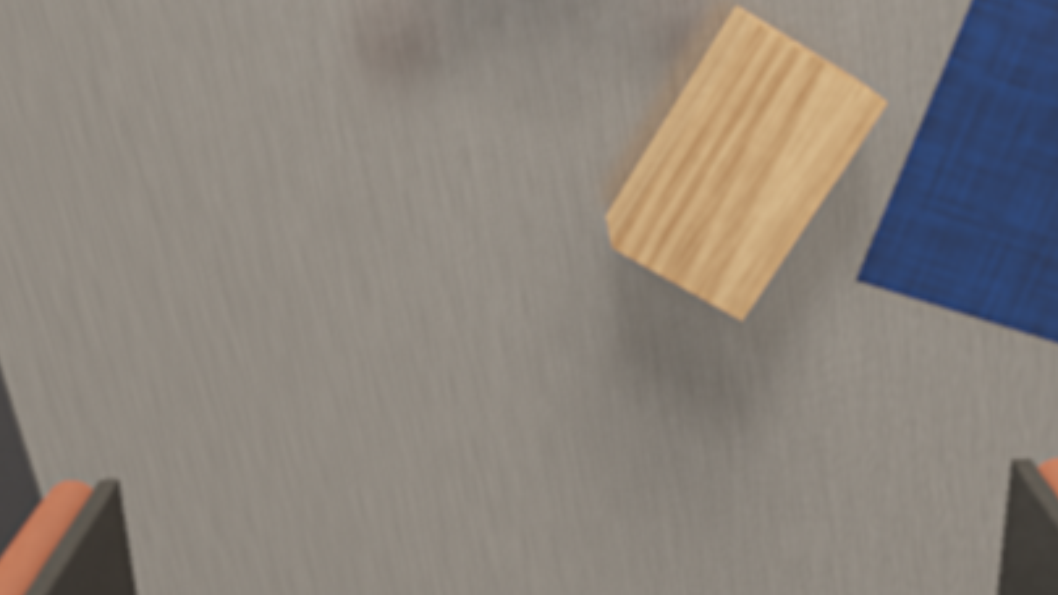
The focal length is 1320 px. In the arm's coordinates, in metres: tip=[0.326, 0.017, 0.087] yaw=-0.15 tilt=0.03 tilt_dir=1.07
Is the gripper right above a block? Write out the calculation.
Block: pixel (742, 163)
Going straight down, the gripper lands at: (551, 175)
Error right in the picture ~ 0.035 m
Error up in the picture ~ 0.006 m
Picture right, in the arm's axes = (cos(yaw), sin(yaw)) = (cos(-0.15), sin(-0.15)) = (0.989, -0.149)
Picture up, in the arm's axes = (-sin(yaw), cos(yaw)) = (0.149, 0.989)
Move = error right * picture right + error up * picture up = 0.035 * (0.989, -0.149) + 0.006 * (0.149, 0.989) = (0.036, 0.001) m
Target = tip + move = (0.326, 0.017) + (0.036, 0.001) = (0.362, 0.018) m
Distance to move = sqrt(0.036**2 + 0.001**2) = 0.036 m
Lined up (within 0.02 m)? 0.036 >= 0.02, so no
